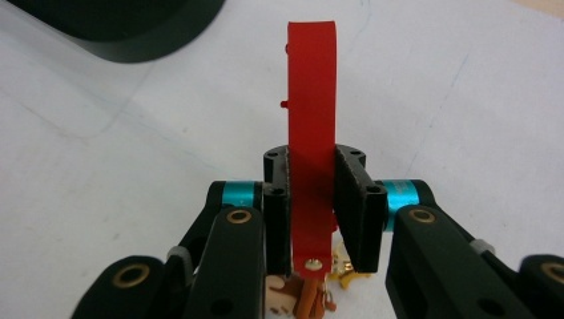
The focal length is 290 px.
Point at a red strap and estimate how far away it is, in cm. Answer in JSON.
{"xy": [311, 37], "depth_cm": 9.6}
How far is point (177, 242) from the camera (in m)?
0.19
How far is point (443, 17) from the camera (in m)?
0.20
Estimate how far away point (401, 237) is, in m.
0.07
